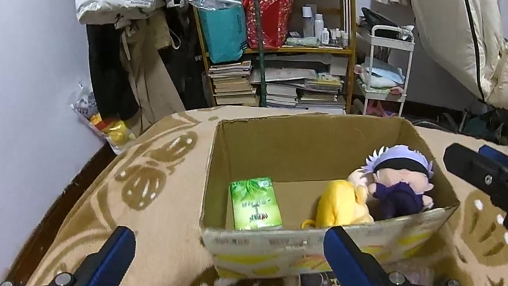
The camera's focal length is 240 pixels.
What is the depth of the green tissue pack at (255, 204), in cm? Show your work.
Physical size ≈ 5.2 cm
Edges: (232, 208), (276, 201)
Size in the image = √((276 − 232)² + (208 − 201)²) = 45 px
Depth = focal length × physical size ÷ size in the image = 240 × 5.2 ÷ 45 = 27.7 cm
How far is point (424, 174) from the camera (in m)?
0.182
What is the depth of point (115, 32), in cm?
79.2
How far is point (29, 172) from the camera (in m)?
0.764
